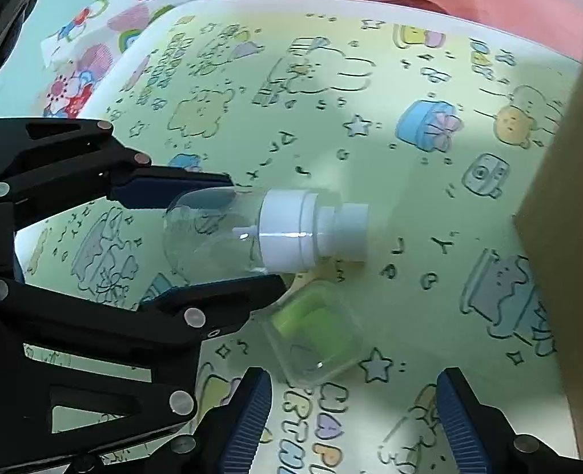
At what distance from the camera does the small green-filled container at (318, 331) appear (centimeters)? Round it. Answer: 14
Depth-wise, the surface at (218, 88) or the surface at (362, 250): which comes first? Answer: surface at (362, 250)
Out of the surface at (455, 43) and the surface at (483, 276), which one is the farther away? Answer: surface at (455, 43)
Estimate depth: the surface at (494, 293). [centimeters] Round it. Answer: 13
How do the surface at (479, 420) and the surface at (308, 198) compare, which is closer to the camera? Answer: surface at (479, 420)
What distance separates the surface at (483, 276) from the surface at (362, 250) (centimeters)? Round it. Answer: 5
